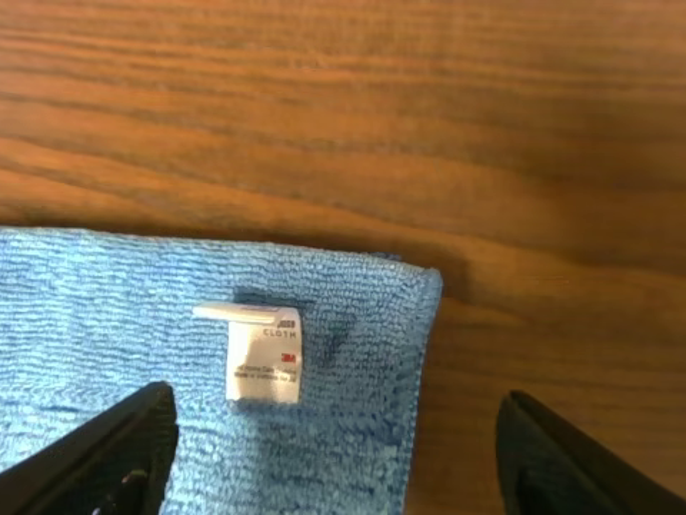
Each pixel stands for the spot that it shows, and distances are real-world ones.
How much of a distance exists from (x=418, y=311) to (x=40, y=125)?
15.0cm

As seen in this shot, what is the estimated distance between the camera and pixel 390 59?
163 millimetres

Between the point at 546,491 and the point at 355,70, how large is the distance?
13.8 cm

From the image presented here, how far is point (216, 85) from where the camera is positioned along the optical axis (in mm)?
164

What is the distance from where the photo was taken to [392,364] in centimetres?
11.7

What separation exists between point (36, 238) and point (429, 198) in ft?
0.382

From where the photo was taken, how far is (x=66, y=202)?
155 mm

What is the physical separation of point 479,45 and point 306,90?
0.063 meters

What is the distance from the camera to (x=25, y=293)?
12.7 cm

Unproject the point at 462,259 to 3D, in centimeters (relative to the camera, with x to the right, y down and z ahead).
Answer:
(3.6, 0.1, 14.1)

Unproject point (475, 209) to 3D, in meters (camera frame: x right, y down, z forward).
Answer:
(0.041, -0.015, 0.145)

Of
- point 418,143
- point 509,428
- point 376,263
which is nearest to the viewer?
point 509,428

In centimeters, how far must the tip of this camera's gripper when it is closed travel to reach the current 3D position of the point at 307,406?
2.4

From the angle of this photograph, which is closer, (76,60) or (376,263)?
(376,263)

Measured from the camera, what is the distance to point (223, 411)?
0.120 meters

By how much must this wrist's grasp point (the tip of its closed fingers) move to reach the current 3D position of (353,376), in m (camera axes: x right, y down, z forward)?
(0.005, -0.004, 0.022)

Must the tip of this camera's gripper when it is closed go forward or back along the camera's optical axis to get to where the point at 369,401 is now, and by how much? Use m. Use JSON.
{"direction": "forward", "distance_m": 0.022}

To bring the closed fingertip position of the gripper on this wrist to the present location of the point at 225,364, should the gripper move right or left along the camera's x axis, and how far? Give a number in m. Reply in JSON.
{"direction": "left", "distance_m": 0.029}

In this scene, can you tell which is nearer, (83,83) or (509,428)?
(509,428)

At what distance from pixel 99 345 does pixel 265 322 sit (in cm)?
5.0

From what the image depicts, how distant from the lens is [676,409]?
12.6cm

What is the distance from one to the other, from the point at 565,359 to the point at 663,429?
3.0 centimetres

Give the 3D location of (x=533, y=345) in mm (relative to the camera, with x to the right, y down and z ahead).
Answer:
(54, 25, 133)

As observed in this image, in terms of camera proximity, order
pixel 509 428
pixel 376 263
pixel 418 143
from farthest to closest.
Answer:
1. pixel 418 143
2. pixel 376 263
3. pixel 509 428

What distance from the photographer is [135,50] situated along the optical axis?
17.1 centimetres

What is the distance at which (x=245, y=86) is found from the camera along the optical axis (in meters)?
0.163

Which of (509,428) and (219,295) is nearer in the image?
(509,428)
